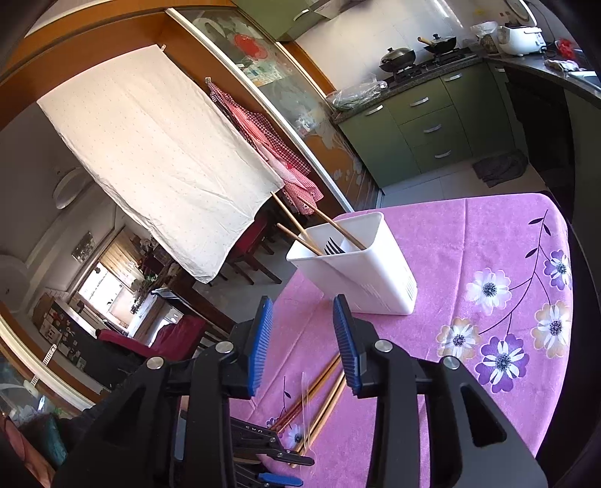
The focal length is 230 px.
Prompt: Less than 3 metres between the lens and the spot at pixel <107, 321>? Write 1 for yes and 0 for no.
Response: 0

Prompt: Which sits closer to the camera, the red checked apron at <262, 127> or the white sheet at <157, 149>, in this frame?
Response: The white sheet

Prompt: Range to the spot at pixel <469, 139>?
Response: 1.19 metres

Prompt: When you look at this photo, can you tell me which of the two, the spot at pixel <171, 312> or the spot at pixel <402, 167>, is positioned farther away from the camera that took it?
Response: The spot at pixel <171, 312>

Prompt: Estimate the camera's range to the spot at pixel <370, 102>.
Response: 1.35 metres

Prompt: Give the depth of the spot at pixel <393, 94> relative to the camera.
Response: 1.22 metres

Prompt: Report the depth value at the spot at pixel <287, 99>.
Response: 1.25 metres

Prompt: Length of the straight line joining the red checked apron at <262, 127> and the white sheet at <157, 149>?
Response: 0.61 metres

